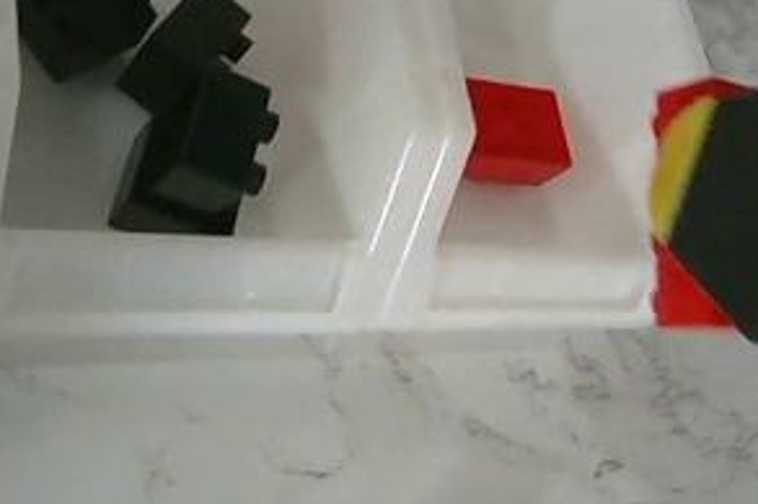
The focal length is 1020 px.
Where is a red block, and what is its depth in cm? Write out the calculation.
Pixel: (523, 151)
Opposite edges: (516, 185), (519, 86)
Span in pixels = √((519 - 516)² + (185 - 86)²) = 99 px
True span ≈ 3.6 cm
Distance from the camera = focal length × true span / span in pixels = 1020 × 3.6 / 99 = 37.1 cm
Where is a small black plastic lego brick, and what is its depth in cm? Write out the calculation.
Pixel: (200, 37)
Opposite edges: (141, 104), (236, 2)
Span in pixels = √((236 - 141)² + (104 - 2)²) = 139 px
True span ≈ 4.2 cm
Distance from the camera = focal length × true span / span in pixels = 1020 × 4.2 / 139 = 30.8 cm
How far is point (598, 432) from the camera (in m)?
0.36
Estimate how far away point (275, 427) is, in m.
0.30
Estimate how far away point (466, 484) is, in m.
0.33
